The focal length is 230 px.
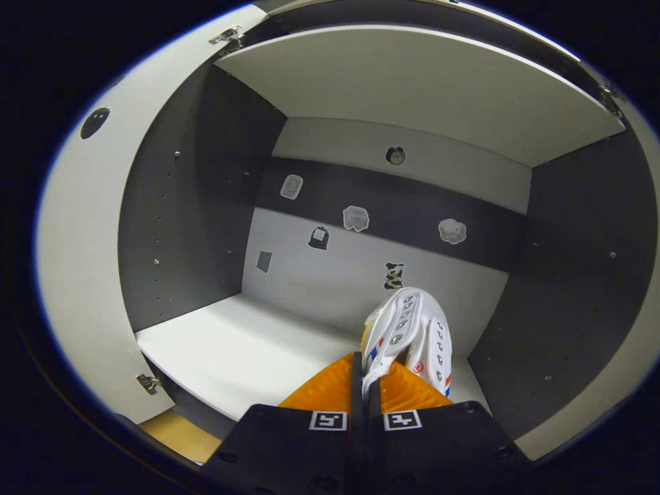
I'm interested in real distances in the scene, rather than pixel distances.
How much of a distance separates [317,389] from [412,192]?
0.326 metres

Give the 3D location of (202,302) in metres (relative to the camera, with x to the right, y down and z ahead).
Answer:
(-0.233, 0.108, 0.334)

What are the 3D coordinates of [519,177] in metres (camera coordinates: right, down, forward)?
(0.322, -0.145, 0.255)

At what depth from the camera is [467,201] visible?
0.294 meters

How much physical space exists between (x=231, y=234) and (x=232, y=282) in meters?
0.113

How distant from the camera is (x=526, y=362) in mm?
141

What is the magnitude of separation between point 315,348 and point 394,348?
23.0 centimetres

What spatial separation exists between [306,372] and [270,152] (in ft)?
1.422

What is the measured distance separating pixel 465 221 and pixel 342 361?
0.301 m

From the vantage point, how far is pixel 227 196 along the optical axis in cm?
33.6

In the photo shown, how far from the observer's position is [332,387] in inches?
3.63

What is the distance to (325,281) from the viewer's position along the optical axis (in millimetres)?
379

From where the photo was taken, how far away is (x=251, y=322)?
0.339 metres

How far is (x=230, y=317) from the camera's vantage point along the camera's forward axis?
339 mm

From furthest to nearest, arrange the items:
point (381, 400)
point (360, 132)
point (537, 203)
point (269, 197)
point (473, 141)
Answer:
point (269, 197) → point (360, 132) → point (473, 141) → point (537, 203) → point (381, 400)

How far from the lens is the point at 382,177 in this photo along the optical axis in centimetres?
33.5

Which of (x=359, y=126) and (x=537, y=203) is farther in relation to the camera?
(x=359, y=126)

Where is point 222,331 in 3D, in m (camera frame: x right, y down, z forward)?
(-0.173, 0.144, 0.289)

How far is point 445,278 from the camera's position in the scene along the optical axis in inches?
12.32

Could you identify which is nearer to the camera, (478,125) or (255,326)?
(478,125)

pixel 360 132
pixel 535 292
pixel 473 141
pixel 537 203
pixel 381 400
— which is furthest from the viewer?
pixel 360 132

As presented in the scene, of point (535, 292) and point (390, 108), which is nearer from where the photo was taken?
point (535, 292)

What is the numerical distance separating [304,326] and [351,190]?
282mm
